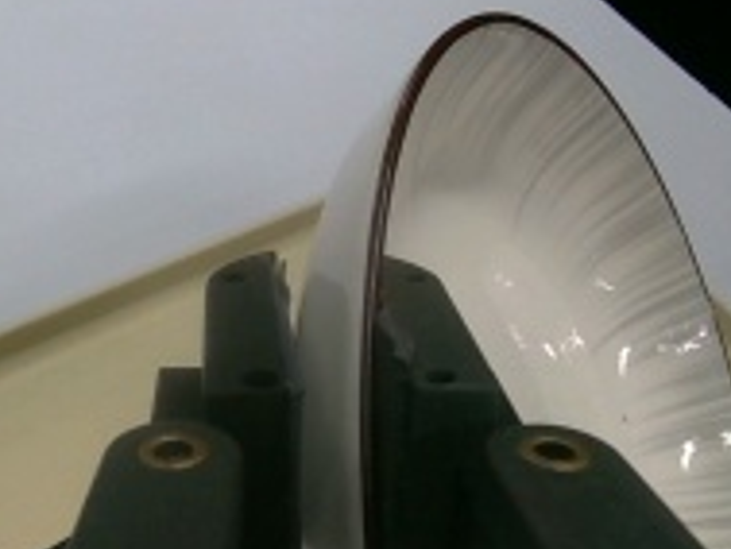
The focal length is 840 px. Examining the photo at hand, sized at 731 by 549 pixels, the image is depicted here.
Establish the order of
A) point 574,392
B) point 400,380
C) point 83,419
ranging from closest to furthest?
1. point 400,380
2. point 574,392
3. point 83,419

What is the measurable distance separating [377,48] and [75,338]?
25.1cm

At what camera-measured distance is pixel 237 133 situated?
0.357m

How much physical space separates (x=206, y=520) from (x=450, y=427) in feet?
0.094

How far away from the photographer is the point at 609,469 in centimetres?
7.7

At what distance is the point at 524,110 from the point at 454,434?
0.400 ft

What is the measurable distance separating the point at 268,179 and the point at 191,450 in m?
0.276

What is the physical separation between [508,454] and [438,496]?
1.1 centimetres

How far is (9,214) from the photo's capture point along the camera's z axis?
11.00 inches

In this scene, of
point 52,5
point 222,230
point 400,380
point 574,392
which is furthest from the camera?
point 52,5

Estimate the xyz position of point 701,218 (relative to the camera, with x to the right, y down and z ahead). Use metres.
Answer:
(0.174, -0.028, 0.468)

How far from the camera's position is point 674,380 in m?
0.216

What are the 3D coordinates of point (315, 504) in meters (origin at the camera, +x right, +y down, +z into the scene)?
(-0.006, 0.025, 0.090)

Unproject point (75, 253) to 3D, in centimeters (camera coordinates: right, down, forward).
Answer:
(-10.0, -0.7, 28.1)

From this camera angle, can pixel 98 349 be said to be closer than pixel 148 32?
Yes

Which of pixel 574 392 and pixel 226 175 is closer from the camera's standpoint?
pixel 574 392

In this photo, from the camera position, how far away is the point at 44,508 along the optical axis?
0.218 metres

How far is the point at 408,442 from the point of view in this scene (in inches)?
3.32

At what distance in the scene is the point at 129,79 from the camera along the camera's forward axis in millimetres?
351

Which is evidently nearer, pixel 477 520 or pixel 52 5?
pixel 477 520

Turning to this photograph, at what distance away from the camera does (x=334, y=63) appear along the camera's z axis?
0.419 metres

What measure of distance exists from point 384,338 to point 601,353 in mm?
130

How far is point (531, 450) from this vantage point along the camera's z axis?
0.261 ft
